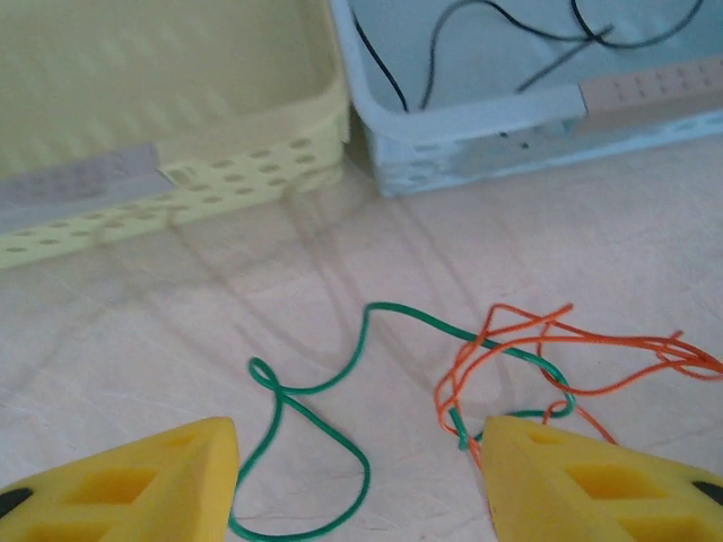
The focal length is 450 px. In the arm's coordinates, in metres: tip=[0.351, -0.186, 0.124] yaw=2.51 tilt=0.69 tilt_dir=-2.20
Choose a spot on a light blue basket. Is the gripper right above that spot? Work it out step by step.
Light blue basket: pixel (611, 102)
Where the gripper would land: (359, 407)
Gap right in the image ≈ 0.073 m
Gap up in the image ≈ 0.088 m
Image right, in the arm's axes = (cos(yaw), sin(yaw)) = (cos(2.51), sin(2.51)) = (-0.807, 0.590)
Image up, in the arm's axes = (-sin(yaw), cos(yaw)) = (-0.590, -0.807)
Move = gap right × image right + gap up × image up = 0.073 × (-0.807, 0.590) + 0.088 × (-0.590, -0.807) = (-0.111, -0.028) m
New position = tip + move = (0.351, -0.186) + (-0.111, -0.028) = (0.240, -0.214) m
Length of the move = √((-0.111)² + (-0.028)²) = 0.114 m
Lined up (within 0.02 m)? 0.114 ≥ 0.02, so no
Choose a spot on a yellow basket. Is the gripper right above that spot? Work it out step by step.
Yellow basket: pixel (154, 113)
Where the gripper would land: (359, 407)
Gap right in the image ≈ -0.101 m
Gap up in the image ≈ 0.143 m
Image right, in the arm's axes = (cos(yaw), sin(yaw)) = (cos(2.51), sin(2.51)) = (-0.807, 0.590)
Image up, in the arm's axes = (-sin(yaw), cos(yaw)) = (-0.590, -0.807)
Move = gap right × image right + gap up × image up = -0.101 × (-0.807, 0.590) + 0.143 × (-0.590, -0.807) = (-0.003, -0.175) m
New position = tip + move = (0.351, -0.186) + (-0.003, -0.175) = (0.348, -0.361) m
Length of the move = √((-0.003)² + (-0.175)²) = 0.175 m
Lined up (within 0.02 m)? 0.175 ≥ 0.02, so no
